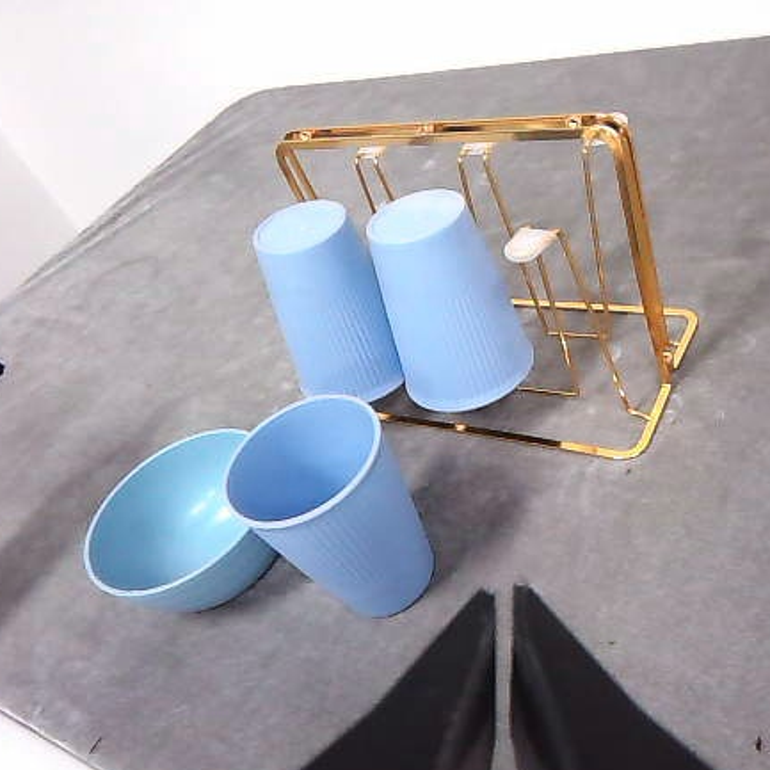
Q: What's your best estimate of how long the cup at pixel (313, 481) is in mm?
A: 122 mm.
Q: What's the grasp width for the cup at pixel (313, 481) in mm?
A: 70 mm.
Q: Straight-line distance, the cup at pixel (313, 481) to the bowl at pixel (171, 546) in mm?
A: 142 mm.
